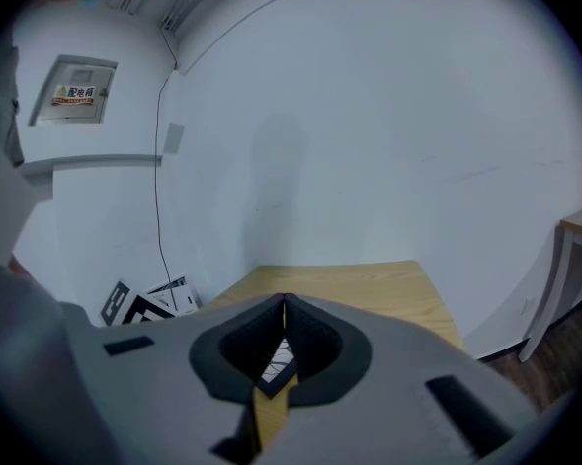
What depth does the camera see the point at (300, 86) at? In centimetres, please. The camera is 38.8 cm from the point at (300, 86).
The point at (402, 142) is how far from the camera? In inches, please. 12.8 in.
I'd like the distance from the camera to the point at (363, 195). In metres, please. Around 0.416 m.
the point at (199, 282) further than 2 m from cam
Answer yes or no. No.
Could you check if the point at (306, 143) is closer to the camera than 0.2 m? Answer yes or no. No.
